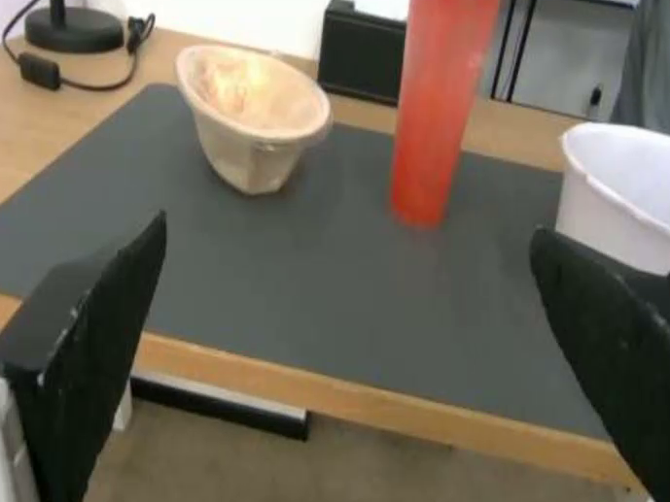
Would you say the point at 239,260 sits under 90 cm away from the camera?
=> Yep
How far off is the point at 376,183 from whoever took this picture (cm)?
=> Approx. 52.4 cm
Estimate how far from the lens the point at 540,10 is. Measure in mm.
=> Approx. 2805 mm
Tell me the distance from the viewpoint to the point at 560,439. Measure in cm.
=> Approx. 29.9 cm
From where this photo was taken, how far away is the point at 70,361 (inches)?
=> Approx. 3.3 in
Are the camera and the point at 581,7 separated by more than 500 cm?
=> Nope
